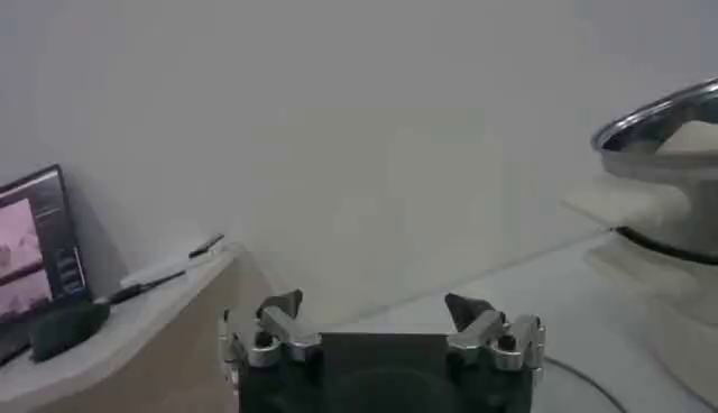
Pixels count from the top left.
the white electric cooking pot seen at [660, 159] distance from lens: 23.4 cm
